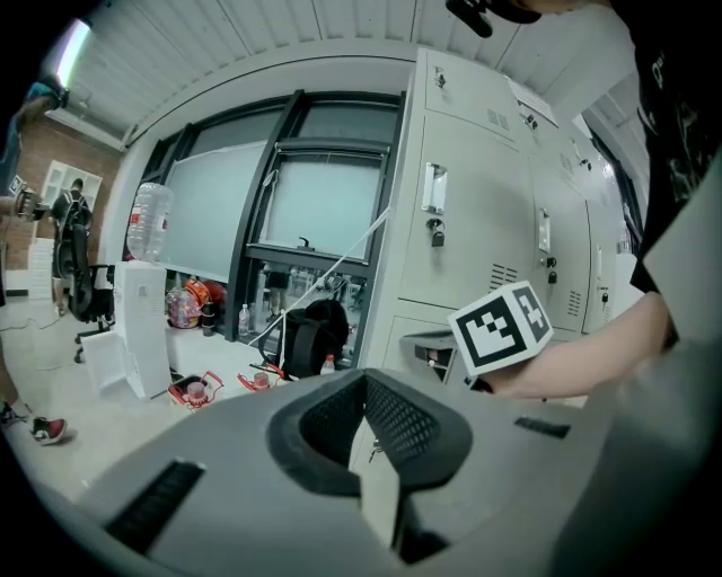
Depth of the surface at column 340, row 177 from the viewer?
1039 millimeters
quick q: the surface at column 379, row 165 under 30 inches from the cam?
no
